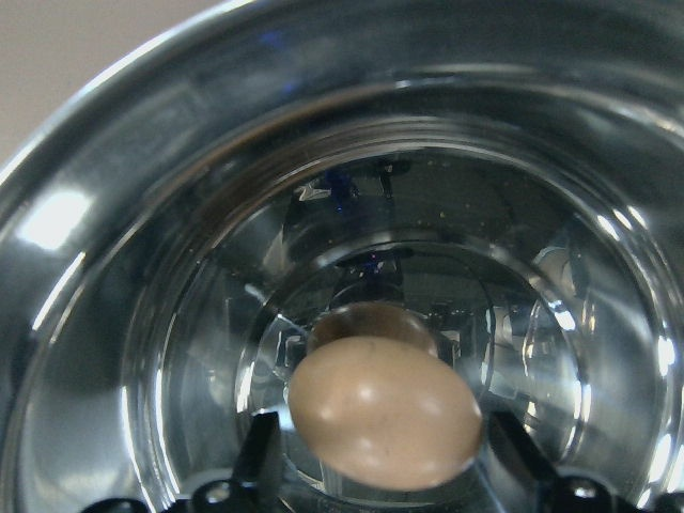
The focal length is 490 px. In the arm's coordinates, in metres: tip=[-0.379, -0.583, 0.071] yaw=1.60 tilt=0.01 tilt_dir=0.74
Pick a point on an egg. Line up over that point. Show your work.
Egg: pixel (385, 412)
Spot straight below the gripper: (383, 435)
Gap right in the image ≈ -0.001 m
Gap up in the image ≈ 0.020 m
Image right, in the arm's axes = (cos(yaw), sin(yaw)) = (cos(1.60), sin(1.60)) = (-0.029, 1.000)
Image up, in the arm's axes = (-sin(yaw), cos(yaw)) = (-1.000, -0.029)
Move = gap right × image right + gap up × image up = -0.001 × (-0.029, 1.000) + 0.020 × (-1.000, -0.029) = (-0.020, -0.002) m
Goal = tip + move = (-0.379, -0.583) + (-0.020, -0.002) = (-0.399, -0.585) m
Distance to move = √((-0.020)² + (-0.002)²) = 0.02010 m
Lined up already (within 0.02 m)? 0.02010 ≥ 0.02, so no
